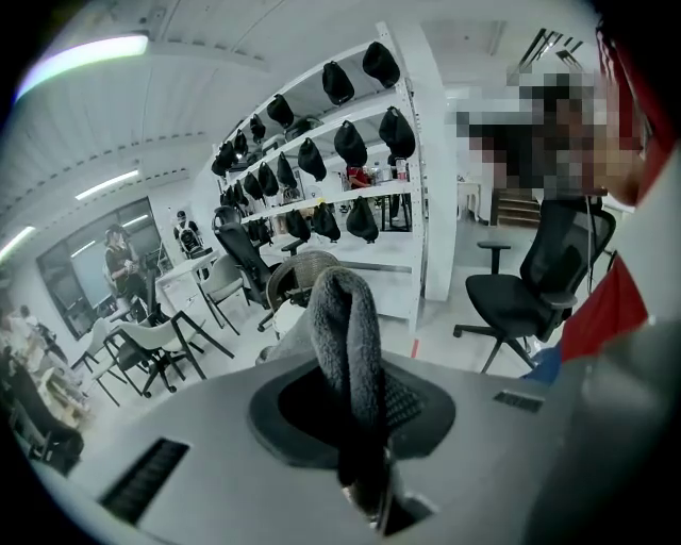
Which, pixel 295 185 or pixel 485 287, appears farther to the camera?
pixel 295 185

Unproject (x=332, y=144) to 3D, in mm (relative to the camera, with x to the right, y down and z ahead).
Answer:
(-84, -968, 1039)

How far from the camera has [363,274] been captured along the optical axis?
1.741 metres

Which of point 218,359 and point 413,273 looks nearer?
point 413,273

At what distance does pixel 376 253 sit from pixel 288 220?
66.0cm

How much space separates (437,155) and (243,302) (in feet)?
8.601

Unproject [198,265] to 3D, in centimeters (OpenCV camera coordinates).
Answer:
(-157.7, -5.1, 139.0)

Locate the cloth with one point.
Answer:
[346,318]

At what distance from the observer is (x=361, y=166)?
0.781 meters

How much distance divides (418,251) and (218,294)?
1.696 m

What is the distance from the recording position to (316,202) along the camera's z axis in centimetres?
101.0

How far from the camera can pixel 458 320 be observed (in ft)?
3.642

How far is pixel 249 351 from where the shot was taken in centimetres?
121.4

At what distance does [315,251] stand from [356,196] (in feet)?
1.550

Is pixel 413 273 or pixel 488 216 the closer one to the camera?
pixel 413 273

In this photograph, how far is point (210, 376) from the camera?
974mm

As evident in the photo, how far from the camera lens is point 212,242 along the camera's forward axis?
347.4 cm

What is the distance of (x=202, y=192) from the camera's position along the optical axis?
9.868 feet
